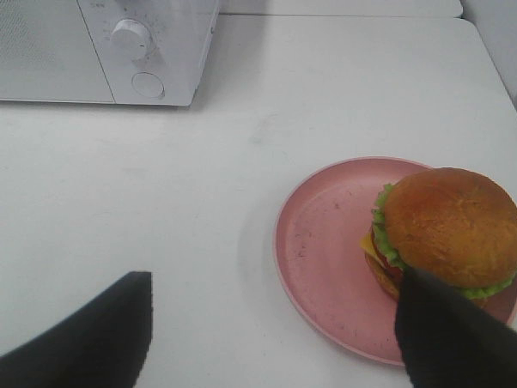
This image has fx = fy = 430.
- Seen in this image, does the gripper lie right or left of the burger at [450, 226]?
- left
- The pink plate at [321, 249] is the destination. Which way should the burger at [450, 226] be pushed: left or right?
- left
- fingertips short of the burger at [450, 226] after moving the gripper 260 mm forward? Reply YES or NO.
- NO
